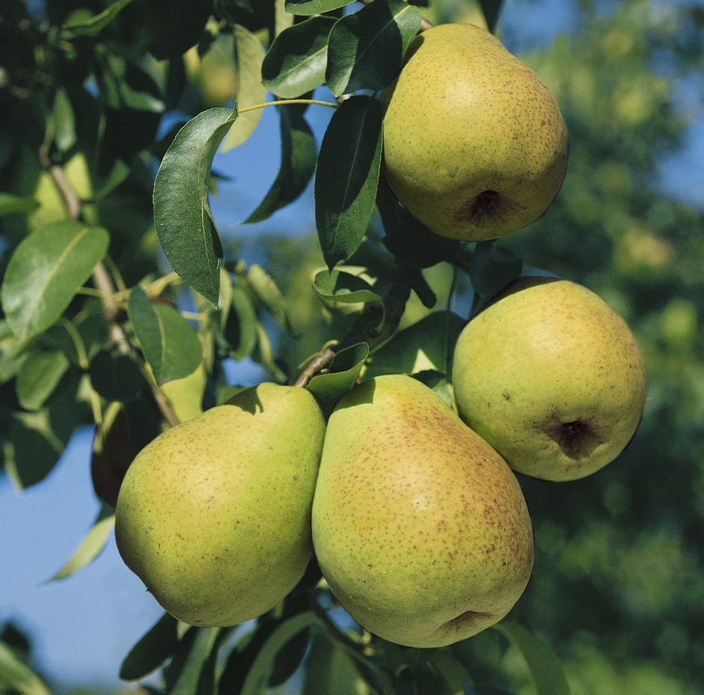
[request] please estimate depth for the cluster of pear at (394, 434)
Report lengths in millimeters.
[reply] The cluster of pear at (394, 434) sits about 435 millimeters away.
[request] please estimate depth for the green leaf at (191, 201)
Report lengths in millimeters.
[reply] The green leaf at (191, 201) sits about 402 millimeters away.
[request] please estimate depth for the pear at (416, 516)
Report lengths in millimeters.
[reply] The pear at (416, 516) sits about 406 millimeters away.
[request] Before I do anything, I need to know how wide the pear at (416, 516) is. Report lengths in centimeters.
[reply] It measures about 7.2 centimeters.
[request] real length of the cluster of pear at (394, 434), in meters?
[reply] I make the cluster of pear at (394, 434) about 0.212 meters.
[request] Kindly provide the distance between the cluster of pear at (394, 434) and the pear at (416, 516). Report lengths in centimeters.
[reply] It's about 3.9 centimeters.
